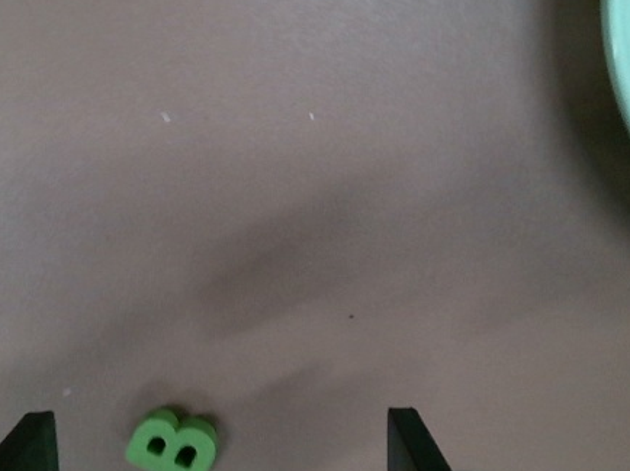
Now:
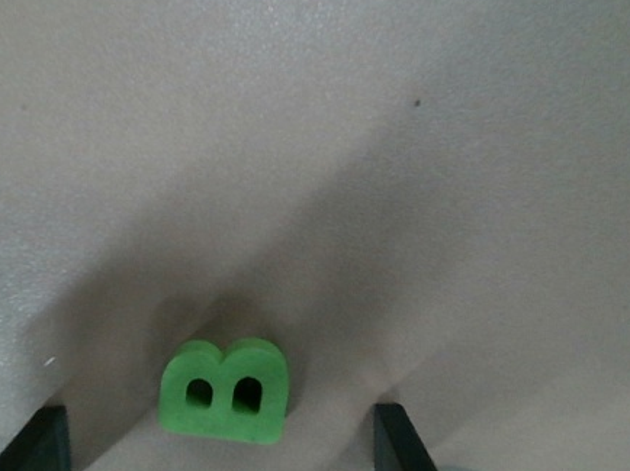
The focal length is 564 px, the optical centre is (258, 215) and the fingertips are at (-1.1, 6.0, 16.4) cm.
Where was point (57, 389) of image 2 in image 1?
[53, 403]
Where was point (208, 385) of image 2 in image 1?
[164, 442]
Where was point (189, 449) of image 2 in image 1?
out of view
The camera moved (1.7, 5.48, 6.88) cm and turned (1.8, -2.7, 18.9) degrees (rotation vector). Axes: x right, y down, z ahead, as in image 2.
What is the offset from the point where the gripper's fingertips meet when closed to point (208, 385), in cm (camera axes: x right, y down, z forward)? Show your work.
Match in image 1: (164, 442)
Lens distortion: small
With the camera's turn undone = (164, 442) rotated by (-1.8, 2.7, -18.9) degrees = (272, 476)
Shift in y = 476 - 385 = 91 px
Pixels from centre = 476 - 215 = 261 px
Depth = (focal length * move down - pixels from centre * move ahead) / shift = (564 * 5.48 - 261 * 6.88) / 91 = (3090.72 - 1795.68) / 91 = 1295.04 / 91 = 14.2 cm
Right of the camera = (x - centre x) * depth / focal length = (208 - 258) * 14.2 / 564 = -1.3 cm
Down from the camera = (y - centre y) * depth / focal length = (385 - 215) * 14.2 / 564 = 4.3 cm
From the fingertips = (right, down, depth) - fingertips = (-1.3, 4.3, 14.2) - (-1.1, 6.0, 16.4) = (-0.2, -1.7, -2.2) cm
Is that point where the fingertips would close? no
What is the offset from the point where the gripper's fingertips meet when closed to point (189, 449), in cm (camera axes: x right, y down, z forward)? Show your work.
Match in image 1: out of view, so can't triangulate
Depth by eye: about 14.8 cm
Right of the camera = (x - centre x) * depth / focal length = (189 - 258) * 14.8 / 564 = -1.8 cm
Down from the camera = (y - centre y) * depth / focal length = (449 - 215) * 14.8 / 564 = 6.1 cm
From the fingertips = (right, down, depth) - fingertips = (-1.8, 6.1, 14.8) - (-1.1, 6.0, 16.4) = (-0.7, 0.1, -1.6) cm
Is that point where the fingertips would close? yes
